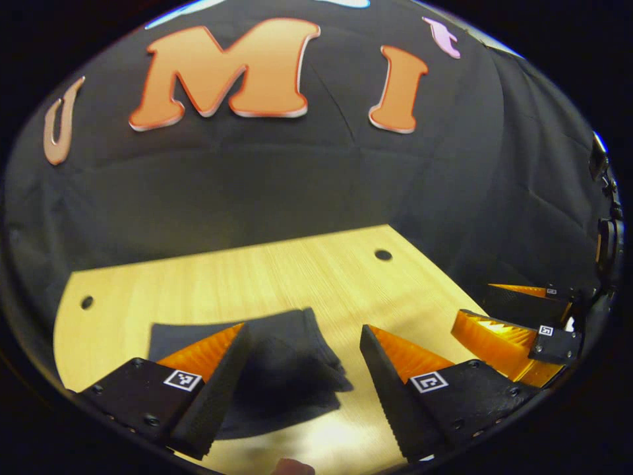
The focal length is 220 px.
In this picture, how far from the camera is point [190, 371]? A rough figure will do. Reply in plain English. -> It's roughly 68 mm from the lens.
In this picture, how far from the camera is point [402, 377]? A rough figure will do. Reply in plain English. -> It's roughly 73 mm from the lens.
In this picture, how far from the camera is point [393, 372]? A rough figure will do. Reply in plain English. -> It's roughly 79 mm from the lens.
